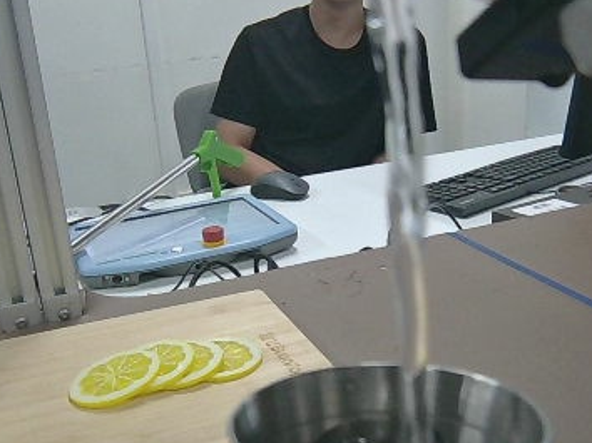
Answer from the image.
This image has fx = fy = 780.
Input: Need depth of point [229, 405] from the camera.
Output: 18.2 inches
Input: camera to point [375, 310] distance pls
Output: 24.5 inches
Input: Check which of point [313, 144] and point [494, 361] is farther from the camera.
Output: Point [313, 144]
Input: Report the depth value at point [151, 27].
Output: 98.2 inches
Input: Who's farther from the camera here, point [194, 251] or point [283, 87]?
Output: Point [283, 87]
